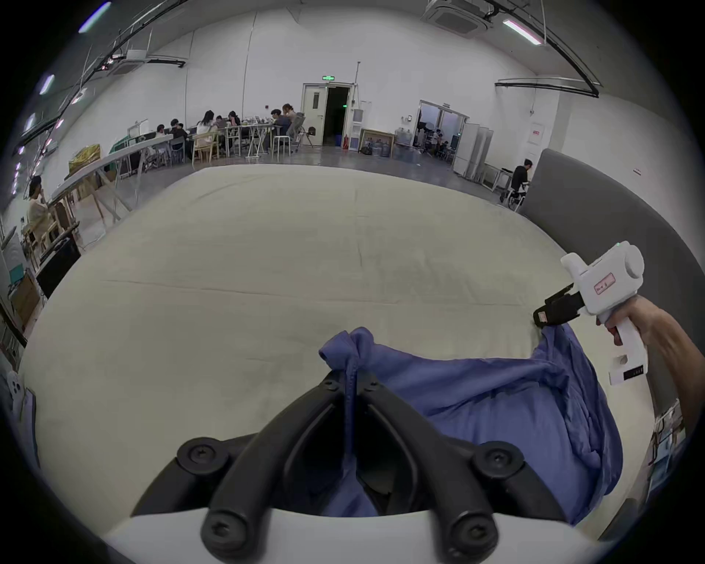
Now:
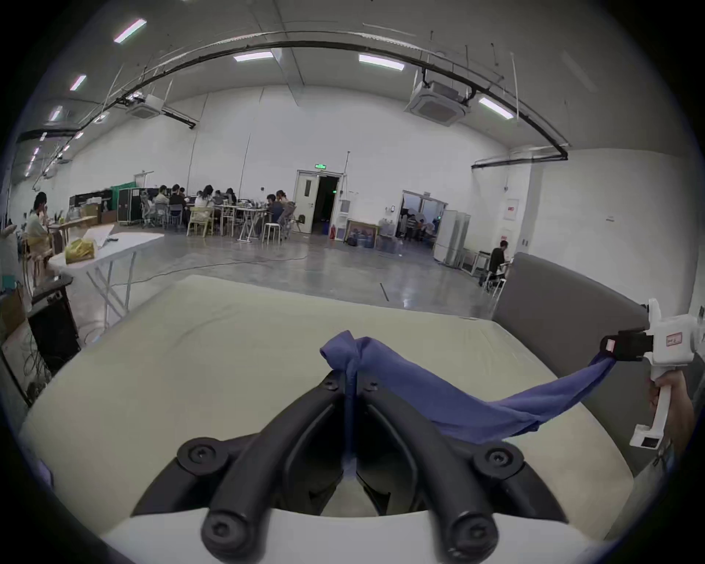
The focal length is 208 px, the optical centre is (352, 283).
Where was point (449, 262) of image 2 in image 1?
[470, 176]
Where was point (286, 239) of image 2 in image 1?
[298, 151]
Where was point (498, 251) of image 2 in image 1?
[522, 170]
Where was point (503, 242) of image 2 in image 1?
[528, 162]
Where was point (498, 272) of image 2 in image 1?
[520, 190]
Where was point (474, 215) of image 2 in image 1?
[497, 132]
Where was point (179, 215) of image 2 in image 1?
[182, 148]
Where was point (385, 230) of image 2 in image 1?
[402, 138]
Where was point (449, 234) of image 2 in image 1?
[470, 147]
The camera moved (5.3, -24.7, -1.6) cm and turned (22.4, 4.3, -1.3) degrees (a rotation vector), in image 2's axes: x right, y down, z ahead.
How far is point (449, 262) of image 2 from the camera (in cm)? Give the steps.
Same point in image 1: (470, 176)
Lens distortion: too large to triangulate
Depth ~ 634.3 cm
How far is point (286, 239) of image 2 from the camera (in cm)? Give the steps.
Same point in image 1: (298, 151)
Lens distortion: too large to triangulate
Depth ~ 541.9 cm
